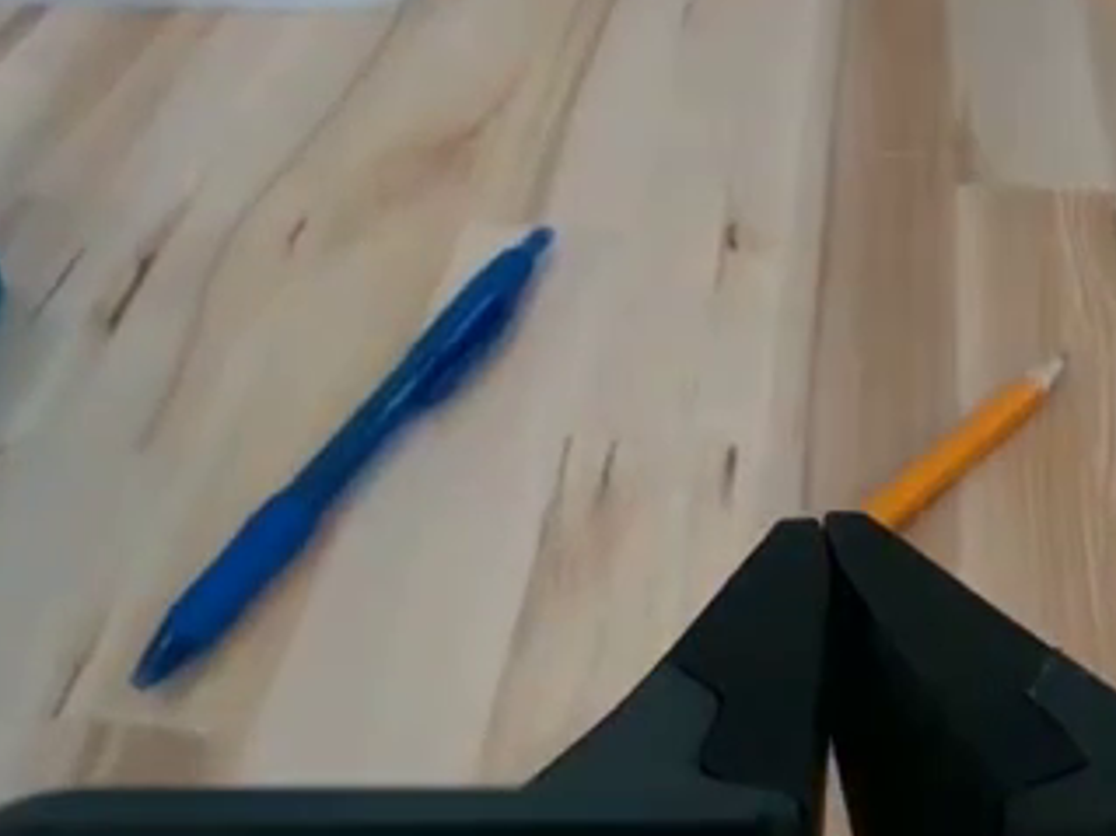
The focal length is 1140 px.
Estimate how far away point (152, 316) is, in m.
0.283
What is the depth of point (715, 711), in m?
0.067
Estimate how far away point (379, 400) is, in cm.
25.5
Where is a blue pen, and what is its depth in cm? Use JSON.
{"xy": [456, 344], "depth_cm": 26.6}
